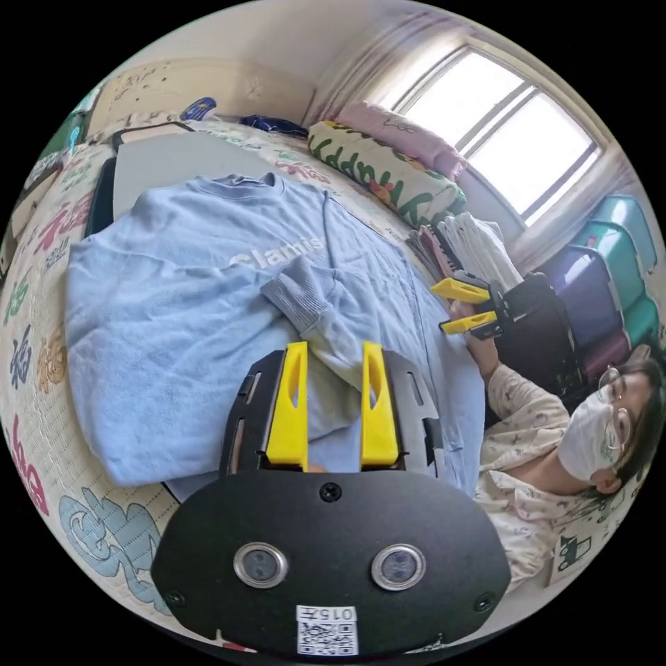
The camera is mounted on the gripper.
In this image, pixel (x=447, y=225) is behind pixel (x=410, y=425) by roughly 16.4 inches.
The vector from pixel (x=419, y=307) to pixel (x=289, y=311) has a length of 10.4 inches.
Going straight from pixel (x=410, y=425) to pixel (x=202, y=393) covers 5.5 inches.
